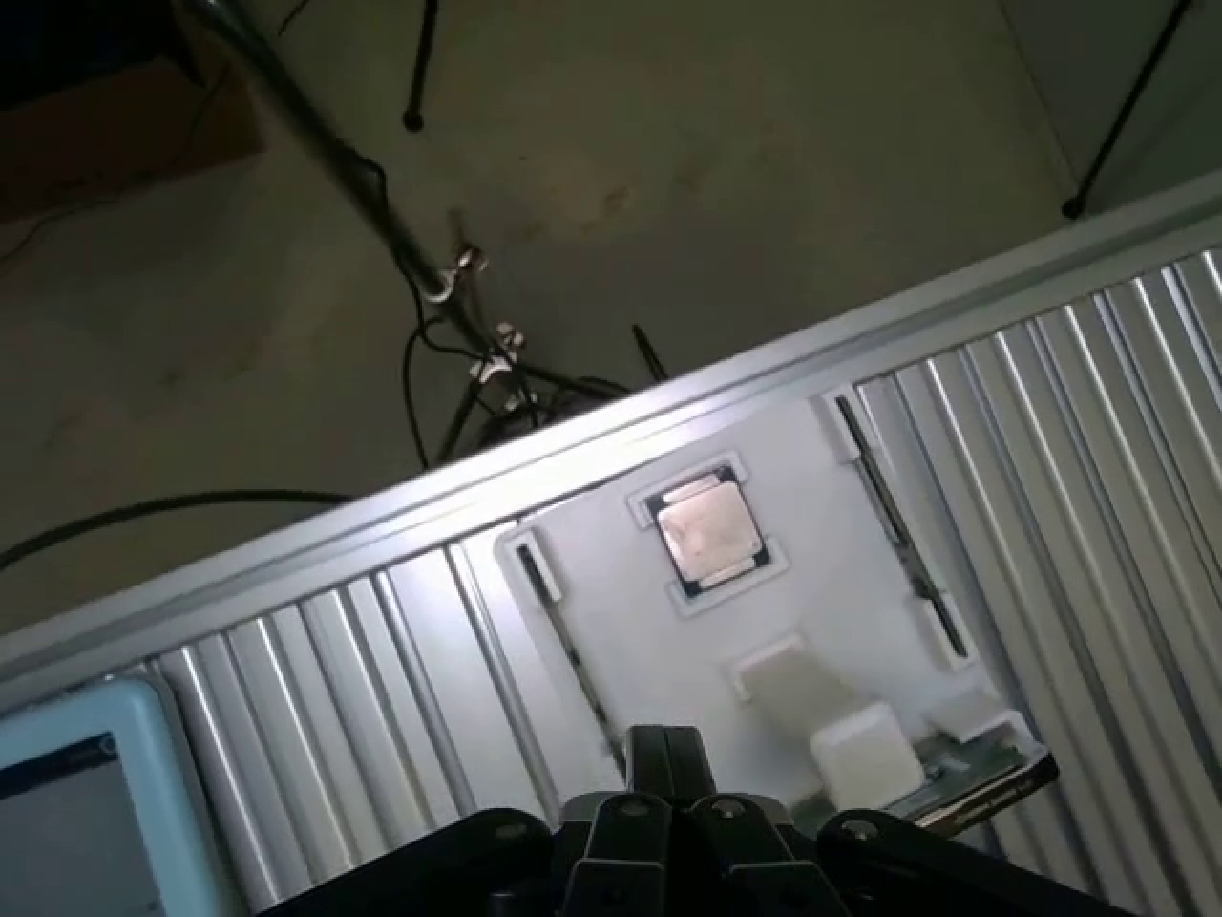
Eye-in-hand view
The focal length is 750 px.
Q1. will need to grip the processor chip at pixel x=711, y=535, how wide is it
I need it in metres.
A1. approx. 0.04 metres

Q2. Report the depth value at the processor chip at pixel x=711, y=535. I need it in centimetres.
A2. approx. 36 centimetres

